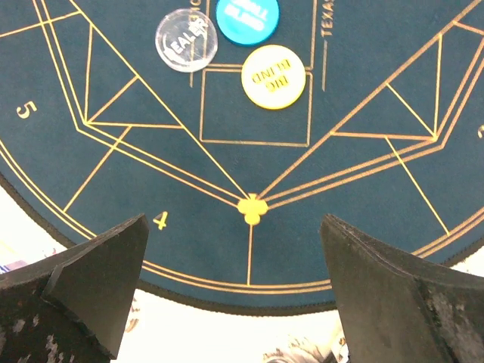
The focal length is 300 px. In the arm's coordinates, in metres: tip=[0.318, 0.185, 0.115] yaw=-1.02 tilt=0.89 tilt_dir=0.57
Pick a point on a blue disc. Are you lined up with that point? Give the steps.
Blue disc: at (247, 22)
Going straight down, the gripper lands at: (241, 210)
Offset right in the image ≈ 0.007 m
Offset up in the image ≈ 0.152 m
Image right, in the arm's axes = (cos(yaw), sin(yaw)) = (cos(-1.02), sin(-1.02)) = (0.523, -0.852)
Image up, in the arm's axes = (-sin(yaw), cos(yaw)) = (0.852, 0.523)
Move = offset right * image right + offset up * image up = 0.007 * (0.523, -0.852) + 0.152 * (0.852, 0.523) = (0.133, 0.074) m
New position = tip + move = (0.318, 0.185) + (0.133, 0.074) = (0.451, 0.259) m
Length of the move = sqrt(0.133^2 + 0.074^2) = 0.152 m
Lined up (within 0.02 m)? 0.152 >= 0.02, so no
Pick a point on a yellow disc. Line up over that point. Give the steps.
Yellow disc: at (273, 69)
Going straight down, the gripper lands at: (241, 210)
Offset right in the image ≈ 0.028 m
Offset up in the image ≈ 0.112 m
Image right, in the arm's axes = (cos(yaw), sin(yaw)) = (cos(-1.02), sin(-1.02)) = (0.523, -0.852)
Image up, in the arm's axes = (-sin(yaw), cos(yaw)) = (0.852, 0.523)
Move = offset right * image right + offset up * image up = 0.028 * (0.523, -0.852) + 0.112 * (0.852, 0.523) = (0.110, 0.035) m
New position = tip + move = (0.318, 0.185) + (0.110, 0.035) = (0.428, 0.220) m
Length of the move = sqrt(0.110^2 + 0.035^2) = 0.115 m
Lined up before the move (within 0.02 m)? 0.115 >= 0.02, so no
